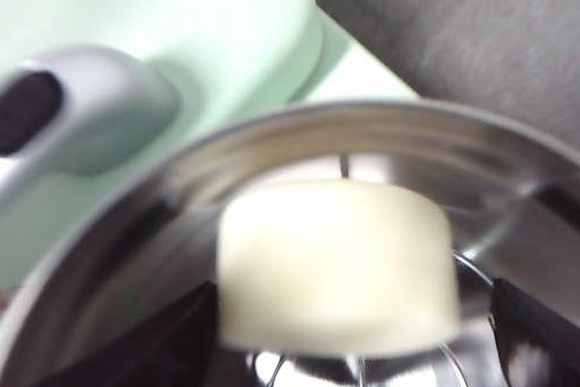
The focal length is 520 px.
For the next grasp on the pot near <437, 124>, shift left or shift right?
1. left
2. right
2
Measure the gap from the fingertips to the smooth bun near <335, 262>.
1.9 centimeters
